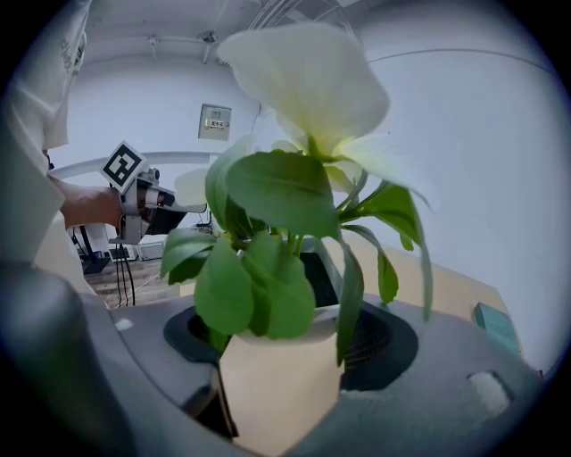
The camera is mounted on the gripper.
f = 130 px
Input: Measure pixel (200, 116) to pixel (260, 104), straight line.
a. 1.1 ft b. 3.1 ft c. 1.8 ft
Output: b. 3.1 ft
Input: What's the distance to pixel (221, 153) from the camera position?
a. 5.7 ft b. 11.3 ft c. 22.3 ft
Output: a. 5.7 ft
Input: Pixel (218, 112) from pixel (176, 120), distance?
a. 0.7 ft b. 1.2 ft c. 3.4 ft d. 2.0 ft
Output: d. 2.0 ft
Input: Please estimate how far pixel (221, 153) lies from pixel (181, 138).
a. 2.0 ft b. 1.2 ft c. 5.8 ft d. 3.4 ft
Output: a. 2.0 ft
